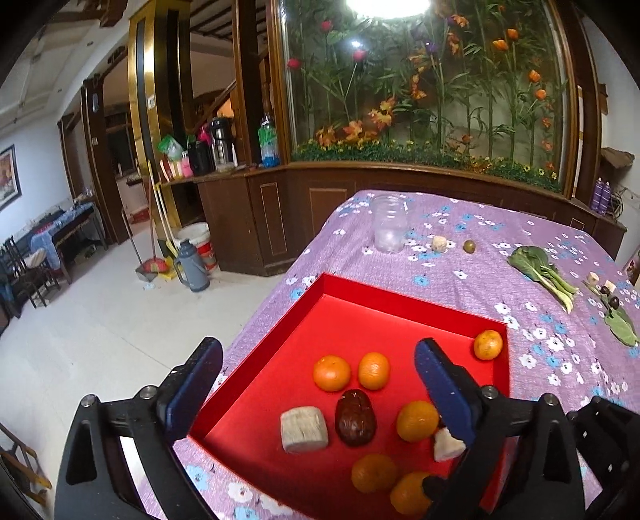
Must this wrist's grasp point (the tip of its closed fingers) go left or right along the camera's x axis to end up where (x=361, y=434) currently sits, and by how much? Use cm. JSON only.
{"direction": "right", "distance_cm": 3.2}

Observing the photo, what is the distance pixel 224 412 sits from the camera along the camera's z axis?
7.04 inches

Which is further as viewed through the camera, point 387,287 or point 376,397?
point 387,287

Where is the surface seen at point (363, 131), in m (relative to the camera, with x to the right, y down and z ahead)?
(0.239, -0.756, 1.178)

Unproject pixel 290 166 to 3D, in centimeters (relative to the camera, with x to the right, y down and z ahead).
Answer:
(-17.0, -60.4, 134.6)

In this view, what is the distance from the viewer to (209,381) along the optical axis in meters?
0.089

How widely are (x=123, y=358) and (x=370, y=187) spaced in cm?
181.2

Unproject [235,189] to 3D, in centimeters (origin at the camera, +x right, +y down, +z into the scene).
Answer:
(-50.1, -48.3, 136.4)

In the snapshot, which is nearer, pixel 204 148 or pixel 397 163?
pixel 397 163

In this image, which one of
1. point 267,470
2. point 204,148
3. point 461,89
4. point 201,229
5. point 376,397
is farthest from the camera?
point 201,229

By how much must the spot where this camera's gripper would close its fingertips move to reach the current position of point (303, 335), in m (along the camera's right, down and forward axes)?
(-0.017, 0.037, 0.130)

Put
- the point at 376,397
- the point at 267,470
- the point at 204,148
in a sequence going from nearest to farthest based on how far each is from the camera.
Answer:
the point at 267,470
the point at 376,397
the point at 204,148

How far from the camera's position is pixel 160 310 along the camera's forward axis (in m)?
1.459

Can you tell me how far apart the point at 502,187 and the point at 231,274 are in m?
1.881

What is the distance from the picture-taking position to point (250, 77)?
115.7 cm

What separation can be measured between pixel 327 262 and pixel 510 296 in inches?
11.72

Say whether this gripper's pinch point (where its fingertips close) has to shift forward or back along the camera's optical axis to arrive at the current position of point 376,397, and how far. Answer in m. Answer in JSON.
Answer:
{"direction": "forward", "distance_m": 0.065}

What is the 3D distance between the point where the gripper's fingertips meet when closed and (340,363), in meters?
0.088

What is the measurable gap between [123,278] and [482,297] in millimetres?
2652

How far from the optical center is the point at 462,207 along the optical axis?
578 mm

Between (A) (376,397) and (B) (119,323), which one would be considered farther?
(B) (119,323)

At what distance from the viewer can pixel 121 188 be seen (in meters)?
2.970

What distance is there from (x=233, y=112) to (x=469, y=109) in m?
1.601

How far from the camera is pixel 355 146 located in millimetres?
1241

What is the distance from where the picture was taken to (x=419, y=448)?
14.9 cm

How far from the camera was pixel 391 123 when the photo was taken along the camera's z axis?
1116mm

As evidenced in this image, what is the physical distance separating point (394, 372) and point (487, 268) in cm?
27.2
